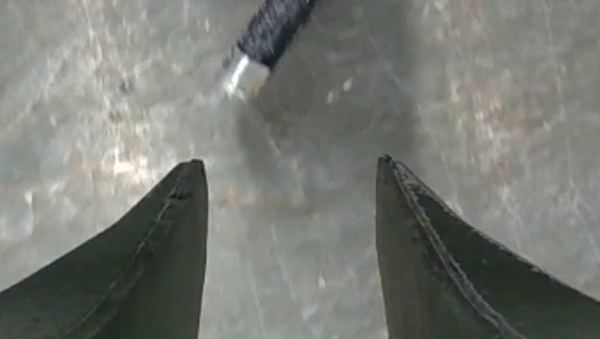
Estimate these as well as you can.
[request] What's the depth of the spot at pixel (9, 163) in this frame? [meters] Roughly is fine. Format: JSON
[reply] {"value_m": 0.18}
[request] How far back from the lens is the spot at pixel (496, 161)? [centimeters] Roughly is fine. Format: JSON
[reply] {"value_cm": 18}
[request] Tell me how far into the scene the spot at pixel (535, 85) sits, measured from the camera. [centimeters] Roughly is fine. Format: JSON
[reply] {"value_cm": 17}
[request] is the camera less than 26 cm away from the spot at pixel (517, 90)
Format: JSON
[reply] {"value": true}
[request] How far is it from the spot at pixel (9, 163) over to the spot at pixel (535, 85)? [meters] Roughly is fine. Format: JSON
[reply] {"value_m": 0.12}
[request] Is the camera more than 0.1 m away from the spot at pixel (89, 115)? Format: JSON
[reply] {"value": true}
